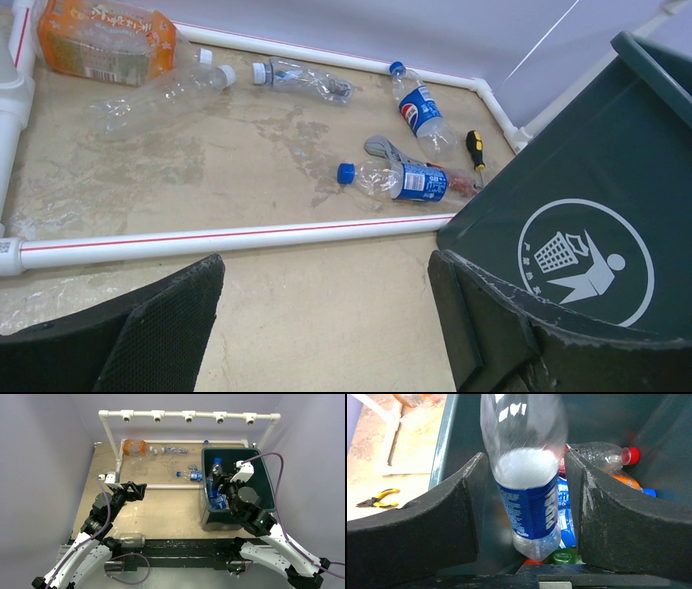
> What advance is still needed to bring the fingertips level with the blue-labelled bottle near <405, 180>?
About 297 millimeters.
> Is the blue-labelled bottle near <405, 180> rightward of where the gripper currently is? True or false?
True.
